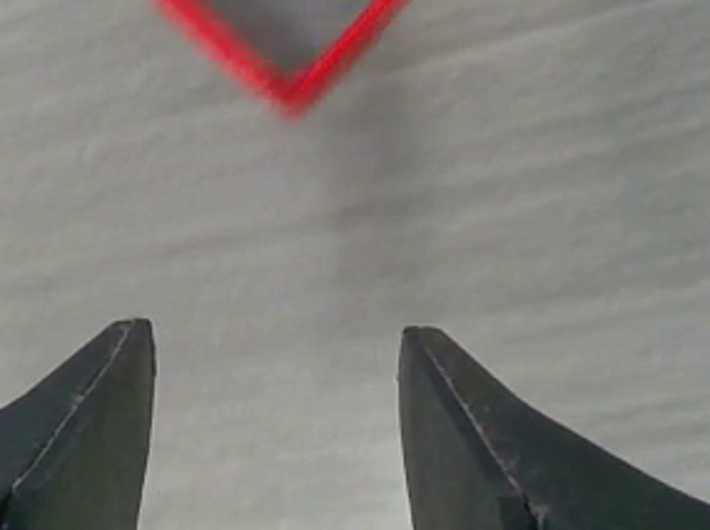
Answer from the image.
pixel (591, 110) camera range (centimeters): 24.4
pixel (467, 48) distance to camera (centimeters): 24.9
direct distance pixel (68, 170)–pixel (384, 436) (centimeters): 11.6
